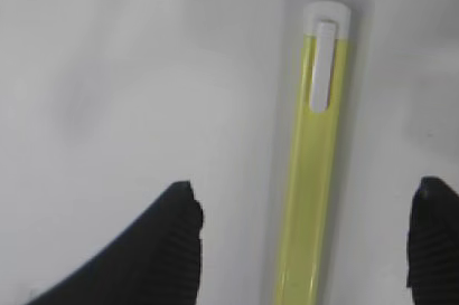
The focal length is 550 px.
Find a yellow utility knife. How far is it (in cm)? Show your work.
Pixel: (314, 191)
Endpoints: (288, 175), (331, 179)
Size in the image = sqrt((331 - 288)^2 + (179 - 175)^2) = 43 px
Actual size: about 1.5 cm
Distance = focal length * actual size / size in the image = 550 * 1.5 / 43 = 19.2 cm
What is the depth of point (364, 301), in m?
0.201
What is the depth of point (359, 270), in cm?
19.9
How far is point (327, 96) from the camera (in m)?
0.180
